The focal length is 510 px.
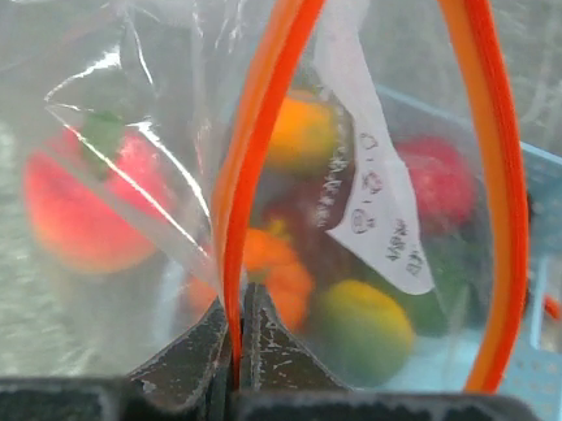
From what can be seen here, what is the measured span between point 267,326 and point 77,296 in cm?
27.7

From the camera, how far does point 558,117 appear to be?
511mm

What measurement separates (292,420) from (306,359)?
0.067m

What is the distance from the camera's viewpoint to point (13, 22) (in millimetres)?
379

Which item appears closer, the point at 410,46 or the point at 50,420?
the point at 50,420

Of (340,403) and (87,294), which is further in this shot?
(87,294)

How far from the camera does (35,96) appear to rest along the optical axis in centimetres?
36.7

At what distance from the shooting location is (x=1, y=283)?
1.123 ft

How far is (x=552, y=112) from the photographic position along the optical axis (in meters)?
0.510

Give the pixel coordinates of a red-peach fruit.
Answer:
[82, 205]

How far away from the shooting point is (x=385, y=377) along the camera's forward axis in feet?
1.134

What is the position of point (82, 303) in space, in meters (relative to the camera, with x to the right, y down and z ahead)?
(-0.141, 0.066, 0.354)

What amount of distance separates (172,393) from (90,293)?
0.304m

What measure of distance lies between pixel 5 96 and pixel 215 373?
0.353 meters

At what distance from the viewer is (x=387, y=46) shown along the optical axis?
471 mm

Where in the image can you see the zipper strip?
[246,178]

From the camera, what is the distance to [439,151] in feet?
1.307

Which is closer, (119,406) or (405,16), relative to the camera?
(119,406)

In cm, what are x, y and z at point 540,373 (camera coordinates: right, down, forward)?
(19.2, 12.1, 37.4)
